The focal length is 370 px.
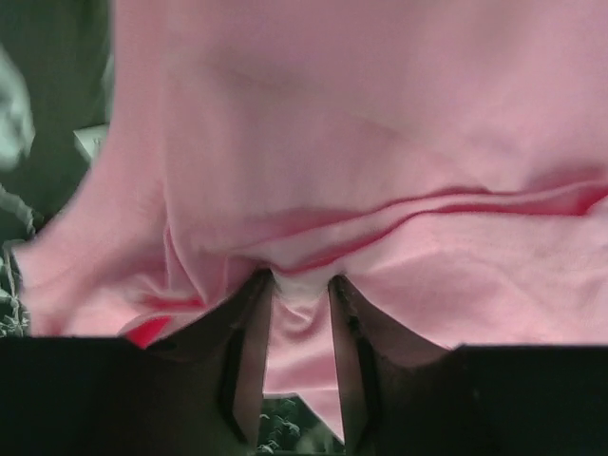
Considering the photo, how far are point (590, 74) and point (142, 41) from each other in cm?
12.3

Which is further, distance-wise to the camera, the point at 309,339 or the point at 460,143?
the point at 309,339

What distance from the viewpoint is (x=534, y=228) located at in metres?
0.132

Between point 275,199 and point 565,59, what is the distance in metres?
0.094

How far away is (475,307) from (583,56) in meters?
0.097

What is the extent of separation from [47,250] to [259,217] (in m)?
0.078

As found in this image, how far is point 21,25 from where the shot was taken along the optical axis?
0.287 feet

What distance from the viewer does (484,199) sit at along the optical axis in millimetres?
128

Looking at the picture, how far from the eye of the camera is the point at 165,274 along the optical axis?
139mm

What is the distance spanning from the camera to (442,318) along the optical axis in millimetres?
158

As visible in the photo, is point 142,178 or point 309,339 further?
point 309,339

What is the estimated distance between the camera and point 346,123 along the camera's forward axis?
0.376 ft

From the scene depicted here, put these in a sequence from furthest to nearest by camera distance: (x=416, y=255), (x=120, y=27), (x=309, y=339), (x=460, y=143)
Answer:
1. (x=309, y=339)
2. (x=416, y=255)
3. (x=460, y=143)
4. (x=120, y=27)

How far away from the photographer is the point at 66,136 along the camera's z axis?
0.108m

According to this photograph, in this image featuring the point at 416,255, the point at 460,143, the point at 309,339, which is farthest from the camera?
the point at 309,339

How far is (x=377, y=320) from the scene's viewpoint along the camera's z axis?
0.094m

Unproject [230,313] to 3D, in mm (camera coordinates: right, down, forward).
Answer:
(-20, 22, 100)

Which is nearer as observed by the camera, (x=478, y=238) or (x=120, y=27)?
(x=120, y=27)

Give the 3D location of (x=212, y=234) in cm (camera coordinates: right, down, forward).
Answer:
(-3.3, 0.1, 13.1)

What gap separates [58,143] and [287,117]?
6.9 cm

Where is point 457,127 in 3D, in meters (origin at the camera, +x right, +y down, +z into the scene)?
(0.047, -0.032, 0.114)

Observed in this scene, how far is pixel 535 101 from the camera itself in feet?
0.360

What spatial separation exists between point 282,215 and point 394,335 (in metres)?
0.062
